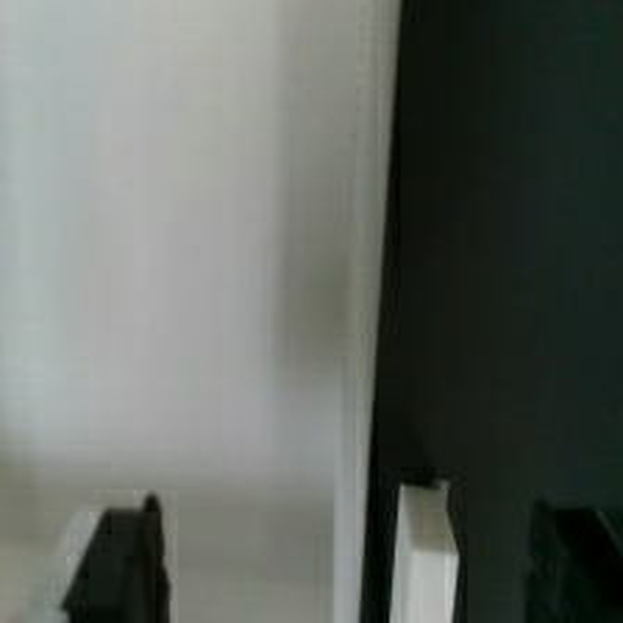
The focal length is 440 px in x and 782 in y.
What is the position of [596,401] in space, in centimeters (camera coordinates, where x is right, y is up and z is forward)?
(13.5, -2.6, 21.2)

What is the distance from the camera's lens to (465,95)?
0.186m

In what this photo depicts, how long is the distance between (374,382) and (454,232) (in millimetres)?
54

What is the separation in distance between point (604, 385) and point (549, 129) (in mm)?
77

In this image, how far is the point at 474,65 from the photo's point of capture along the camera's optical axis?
0.184 m

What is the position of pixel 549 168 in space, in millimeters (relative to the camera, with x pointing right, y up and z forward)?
(101, 34, 192)

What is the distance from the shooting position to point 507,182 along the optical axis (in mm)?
193

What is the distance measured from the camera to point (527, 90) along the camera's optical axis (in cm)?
18.6

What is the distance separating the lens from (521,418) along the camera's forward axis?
8.38 inches

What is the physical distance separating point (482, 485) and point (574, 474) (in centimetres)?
4.5

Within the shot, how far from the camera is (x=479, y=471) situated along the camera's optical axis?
0.716 feet

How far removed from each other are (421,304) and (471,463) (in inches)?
2.13

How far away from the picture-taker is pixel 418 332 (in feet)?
0.674

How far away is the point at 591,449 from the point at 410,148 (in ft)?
0.409

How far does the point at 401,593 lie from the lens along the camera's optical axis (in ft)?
0.693

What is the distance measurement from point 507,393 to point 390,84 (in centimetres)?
10.0

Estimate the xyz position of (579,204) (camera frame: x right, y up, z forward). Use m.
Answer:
(0.116, 0.025, 0.195)

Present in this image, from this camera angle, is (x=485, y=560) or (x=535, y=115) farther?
(x=485, y=560)

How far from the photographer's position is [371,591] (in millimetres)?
232

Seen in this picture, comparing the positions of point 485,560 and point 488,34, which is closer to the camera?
point 488,34
